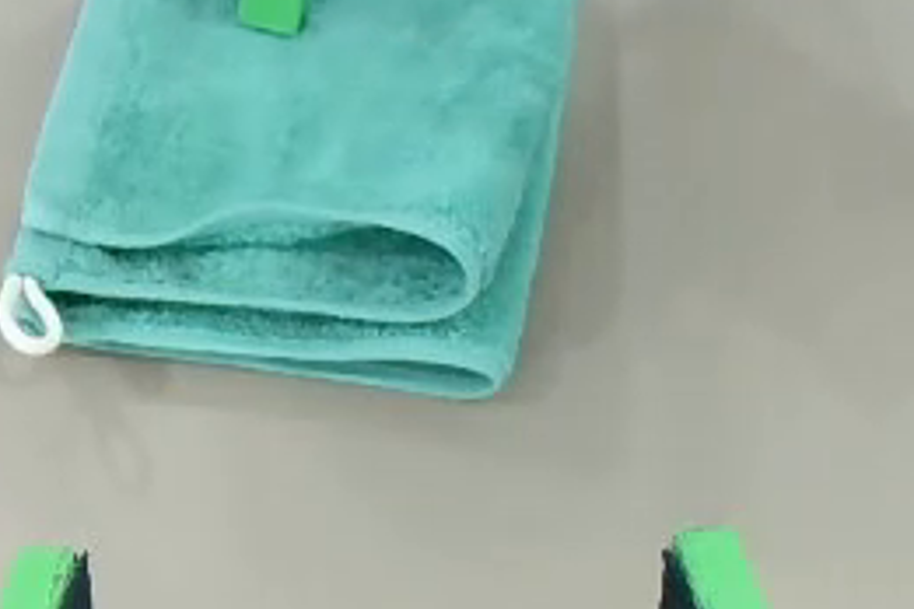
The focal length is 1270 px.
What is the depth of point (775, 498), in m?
0.369
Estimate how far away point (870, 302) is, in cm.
39.7
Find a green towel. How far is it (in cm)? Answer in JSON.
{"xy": [316, 204], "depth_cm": 39.7}
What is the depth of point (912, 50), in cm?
44.5
